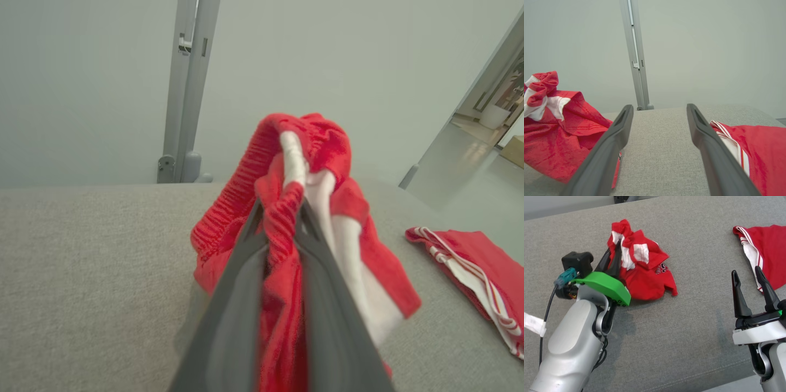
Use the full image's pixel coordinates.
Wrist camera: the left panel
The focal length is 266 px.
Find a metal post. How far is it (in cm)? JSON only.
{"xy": [187, 93], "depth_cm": 56.1}
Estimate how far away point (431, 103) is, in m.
0.960
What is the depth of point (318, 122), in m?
0.112
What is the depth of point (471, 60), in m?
0.910
